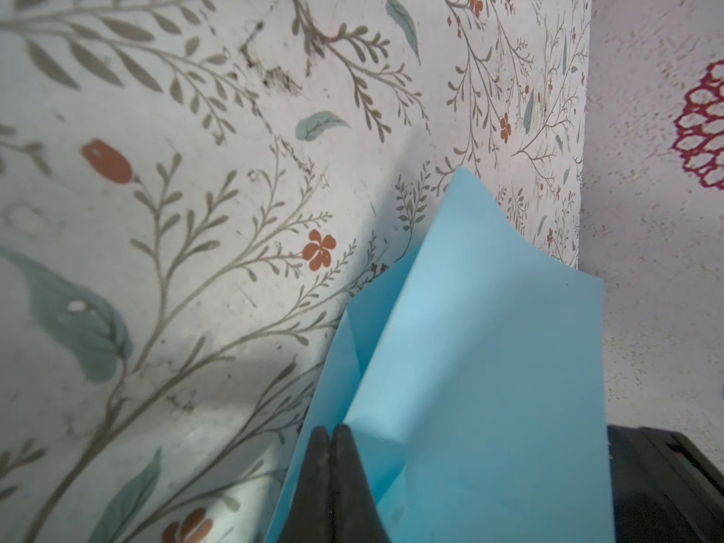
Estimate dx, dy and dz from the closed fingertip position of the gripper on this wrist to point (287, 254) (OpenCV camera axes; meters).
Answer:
(-0.013, -0.055, 0.002)

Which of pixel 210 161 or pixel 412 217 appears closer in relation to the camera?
pixel 210 161

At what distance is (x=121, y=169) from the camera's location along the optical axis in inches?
2.41

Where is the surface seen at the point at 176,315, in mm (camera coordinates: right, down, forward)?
(-48, 11, 73)

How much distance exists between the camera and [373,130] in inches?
4.73

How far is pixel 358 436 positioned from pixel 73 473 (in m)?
0.080

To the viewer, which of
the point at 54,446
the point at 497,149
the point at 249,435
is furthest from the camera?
the point at 497,149

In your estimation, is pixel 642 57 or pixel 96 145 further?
pixel 642 57

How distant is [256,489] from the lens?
0.097m

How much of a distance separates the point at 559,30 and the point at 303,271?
0.332 m

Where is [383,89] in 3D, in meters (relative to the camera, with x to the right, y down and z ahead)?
(0.008, -0.068, 0.122)

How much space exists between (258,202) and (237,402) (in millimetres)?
56

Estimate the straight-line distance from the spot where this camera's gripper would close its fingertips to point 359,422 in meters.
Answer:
0.018

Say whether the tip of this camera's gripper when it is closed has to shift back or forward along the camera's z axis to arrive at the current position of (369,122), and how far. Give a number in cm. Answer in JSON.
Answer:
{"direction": "forward", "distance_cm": 2.4}

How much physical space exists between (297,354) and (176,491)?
47 millimetres

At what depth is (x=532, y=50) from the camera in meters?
0.242

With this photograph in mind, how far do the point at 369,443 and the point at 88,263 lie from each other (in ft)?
0.339

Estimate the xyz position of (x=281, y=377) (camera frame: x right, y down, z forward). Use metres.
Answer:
(-0.028, 0.033, 0.100)

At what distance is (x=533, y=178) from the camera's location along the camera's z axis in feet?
0.903

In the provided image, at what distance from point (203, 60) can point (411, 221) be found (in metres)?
0.100

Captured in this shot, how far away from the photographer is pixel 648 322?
1.631 feet

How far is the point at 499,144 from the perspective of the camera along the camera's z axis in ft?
0.703

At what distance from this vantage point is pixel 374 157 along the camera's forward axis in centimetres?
12.3

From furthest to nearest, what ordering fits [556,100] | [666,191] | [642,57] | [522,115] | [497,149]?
[666,191] → [642,57] → [556,100] → [522,115] → [497,149]

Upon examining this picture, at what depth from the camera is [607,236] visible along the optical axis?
19.02 inches

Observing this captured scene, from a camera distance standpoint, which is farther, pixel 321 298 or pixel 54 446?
pixel 321 298

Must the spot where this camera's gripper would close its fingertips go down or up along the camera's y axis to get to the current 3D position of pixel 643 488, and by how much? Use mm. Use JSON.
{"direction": "down", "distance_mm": 18}
